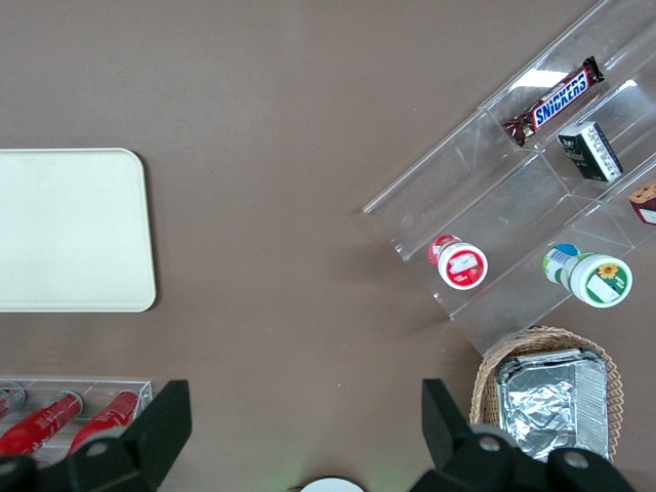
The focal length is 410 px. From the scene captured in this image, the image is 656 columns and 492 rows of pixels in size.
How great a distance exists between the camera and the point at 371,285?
0.637 m

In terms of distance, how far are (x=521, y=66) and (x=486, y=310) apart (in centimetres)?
34.9

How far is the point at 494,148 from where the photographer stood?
0.588 metres

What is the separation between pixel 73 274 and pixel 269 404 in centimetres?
37.9

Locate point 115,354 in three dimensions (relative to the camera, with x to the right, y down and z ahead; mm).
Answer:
(-364, 185, 680)

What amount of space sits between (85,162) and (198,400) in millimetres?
418

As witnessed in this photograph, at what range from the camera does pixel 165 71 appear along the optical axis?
22.98 inches

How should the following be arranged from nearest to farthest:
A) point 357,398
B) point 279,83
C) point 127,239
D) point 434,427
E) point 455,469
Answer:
point 455,469, point 434,427, point 279,83, point 127,239, point 357,398

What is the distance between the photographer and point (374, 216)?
0.616 meters

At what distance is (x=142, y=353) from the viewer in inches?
26.68

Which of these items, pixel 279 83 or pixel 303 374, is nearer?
pixel 279 83

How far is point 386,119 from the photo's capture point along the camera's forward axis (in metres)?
0.587

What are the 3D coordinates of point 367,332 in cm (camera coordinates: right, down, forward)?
(5.3, 14.4, 65.4)

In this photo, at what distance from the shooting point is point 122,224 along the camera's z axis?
62.9 cm

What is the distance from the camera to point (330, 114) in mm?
587

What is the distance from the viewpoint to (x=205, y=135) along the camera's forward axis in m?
0.599

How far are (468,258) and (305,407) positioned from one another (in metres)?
0.417

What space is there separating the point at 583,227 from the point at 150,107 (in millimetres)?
645

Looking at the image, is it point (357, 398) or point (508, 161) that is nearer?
point (508, 161)

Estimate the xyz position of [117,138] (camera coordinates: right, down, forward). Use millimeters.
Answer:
(-320, -154, 604)

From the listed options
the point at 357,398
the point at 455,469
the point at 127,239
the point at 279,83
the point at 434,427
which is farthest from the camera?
the point at 357,398

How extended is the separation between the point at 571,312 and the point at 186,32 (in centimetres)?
71.2

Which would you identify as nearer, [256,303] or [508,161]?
[508,161]
